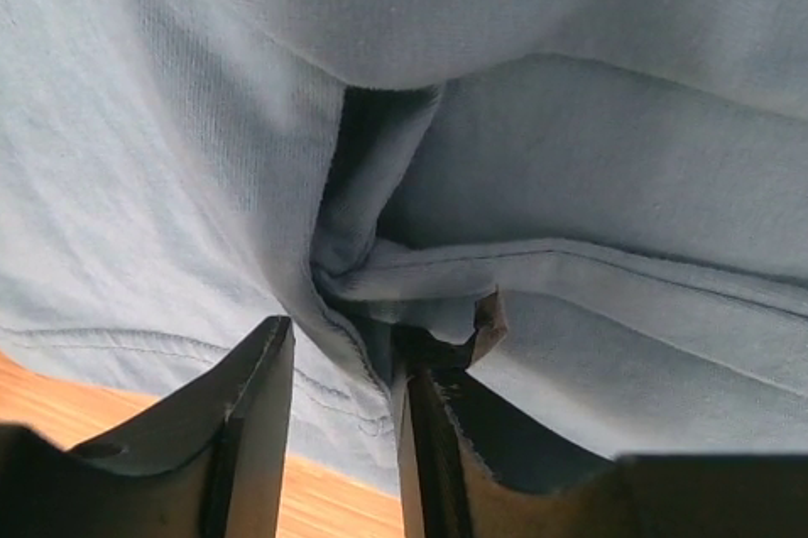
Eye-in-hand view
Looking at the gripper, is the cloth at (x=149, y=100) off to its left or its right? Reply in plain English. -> Left, I think.
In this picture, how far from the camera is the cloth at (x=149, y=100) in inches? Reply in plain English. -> Maybe 4.6 in.
